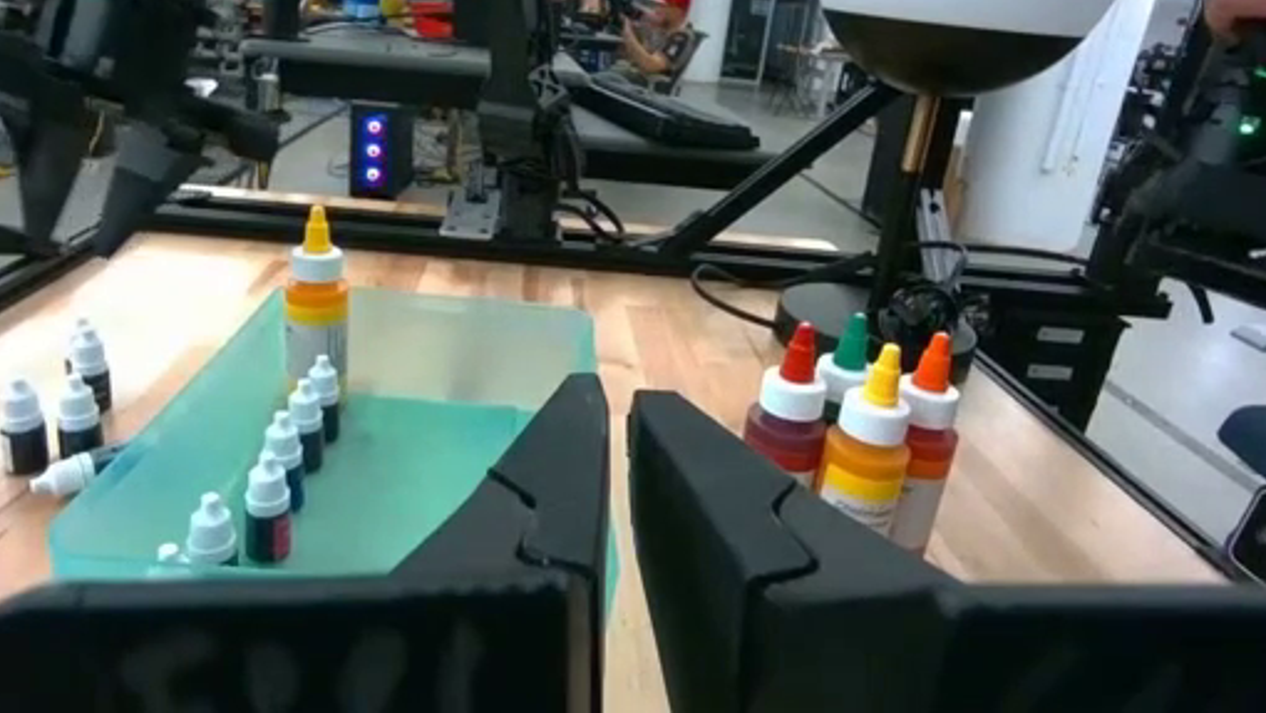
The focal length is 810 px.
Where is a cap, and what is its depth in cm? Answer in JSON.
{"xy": [212, 535], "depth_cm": 36.5}
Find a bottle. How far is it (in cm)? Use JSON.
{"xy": [862, 460], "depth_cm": 35.7}
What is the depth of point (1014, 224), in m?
3.589
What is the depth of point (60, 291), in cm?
69.1
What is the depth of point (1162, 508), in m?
0.576
